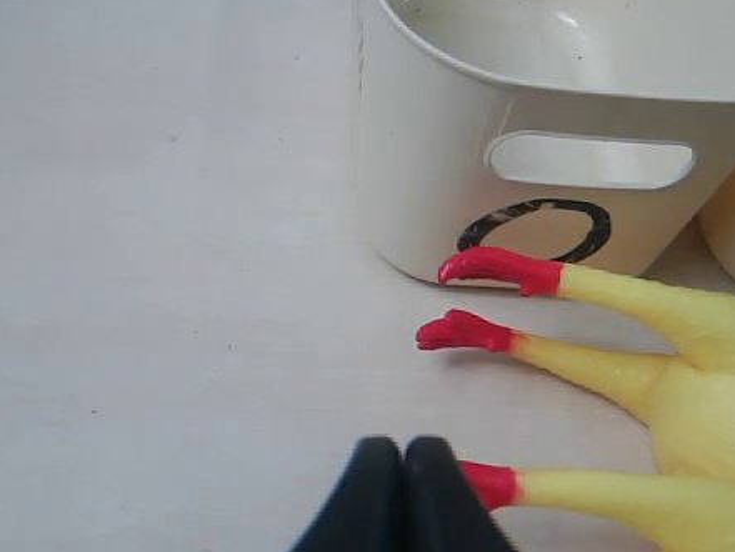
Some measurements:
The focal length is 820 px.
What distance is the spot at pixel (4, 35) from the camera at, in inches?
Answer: about 17.9 inches
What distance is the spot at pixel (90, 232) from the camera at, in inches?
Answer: about 15.3 inches
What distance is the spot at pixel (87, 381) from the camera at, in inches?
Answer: about 13.7 inches
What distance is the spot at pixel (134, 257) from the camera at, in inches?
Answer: about 15.2 inches
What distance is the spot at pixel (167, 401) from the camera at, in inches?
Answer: about 13.7 inches
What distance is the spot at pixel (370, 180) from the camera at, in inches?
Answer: about 14.4 inches
